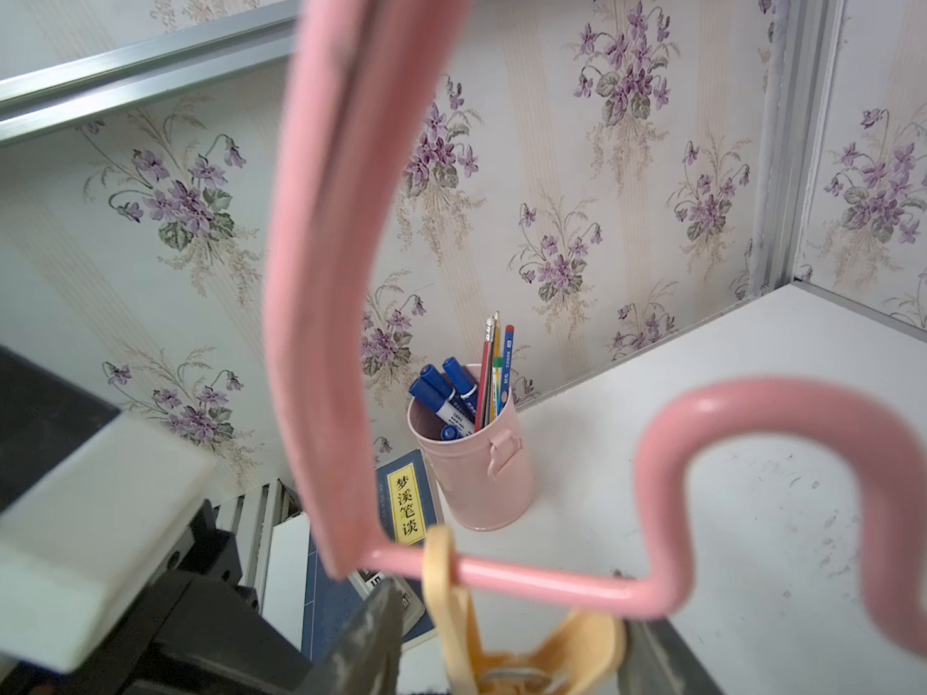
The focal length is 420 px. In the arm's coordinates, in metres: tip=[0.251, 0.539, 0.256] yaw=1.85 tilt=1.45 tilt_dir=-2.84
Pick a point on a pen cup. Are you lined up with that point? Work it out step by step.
Pen cup: pixel (481, 464)
Where the gripper would land if lowered straight down: (502, 600)
Gap right in the image ≈ -0.055 m
Gap up in the image ≈ 0.195 m
Image right, in the arm's axes = (cos(yaw), sin(yaw)) = (cos(1.85), sin(1.85)) = (-0.276, 0.961)
Image up, in the arm's axes = (-sin(yaw), cos(yaw)) = (-0.961, -0.276)
Move = gap right × image right + gap up × image up = -0.055 × (-0.276, 0.961) + 0.195 × (-0.961, -0.276) = (-0.172, -0.107) m
New position = tip + move = (0.251, 0.539) + (-0.172, -0.107) = (0.079, 0.432) m
Distance to move = √((-0.172)² + (-0.107)²) = 0.203 m
Lined up (within 0.02 m)? 0.203 ≥ 0.02, so no
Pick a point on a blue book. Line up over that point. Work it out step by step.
Blue book: pixel (410, 511)
Where the gripper would land if lowered straight down: (502, 600)
Gap right in the image ≈ -0.149 m
Gap up in the image ≈ 0.221 m
Image right, in the arm's axes = (cos(yaw), sin(yaw)) = (cos(1.85), sin(1.85)) = (-0.276, 0.961)
Image up, in the arm's axes = (-sin(yaw), cos(yaw)) = (-0.961, -0.276)
Move = gap right × image right + gap up × image up = -0.149 × (-0.276, 0.961) + 0.221 × (-0.961, -0.276) = (-0.171, -0.204) m
New position = tip + move = (0.251, 0.539) + (-0.171, -0.204) = (0.080, 0.335) m
Distance to move = √((-0.171)² + (-0.204)²) = 0.266 m
Lined up before moving (within 0.02 m)? 0.266 ≥ 0.02, so no
